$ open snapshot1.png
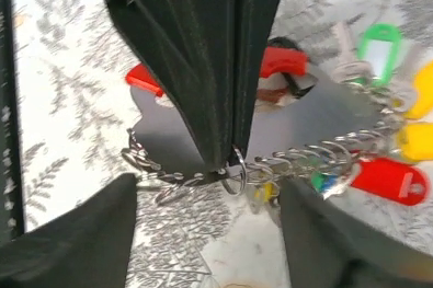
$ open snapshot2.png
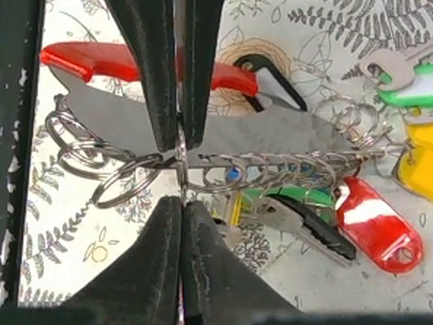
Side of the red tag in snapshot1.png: right.
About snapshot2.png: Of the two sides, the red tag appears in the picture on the right.
